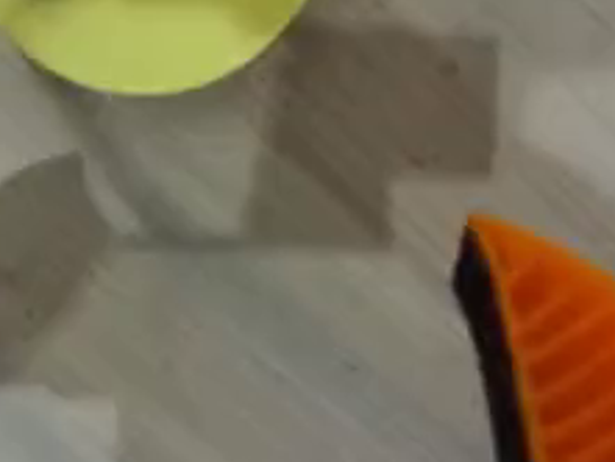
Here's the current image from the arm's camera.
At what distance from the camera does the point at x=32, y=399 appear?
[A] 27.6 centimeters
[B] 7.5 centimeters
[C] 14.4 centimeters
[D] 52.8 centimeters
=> [A] 27.6 centimeters
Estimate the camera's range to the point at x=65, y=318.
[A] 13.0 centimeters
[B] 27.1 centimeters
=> [B] 27.1 centimeters
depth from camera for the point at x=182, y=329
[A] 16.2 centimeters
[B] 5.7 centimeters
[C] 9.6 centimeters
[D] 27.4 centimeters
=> [D] 27.4 centimeters
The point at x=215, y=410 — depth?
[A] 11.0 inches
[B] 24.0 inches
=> [A] 11.0 inches
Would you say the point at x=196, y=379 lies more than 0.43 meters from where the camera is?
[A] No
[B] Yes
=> [A] No
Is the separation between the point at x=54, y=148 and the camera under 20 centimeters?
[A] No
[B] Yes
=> [A] No
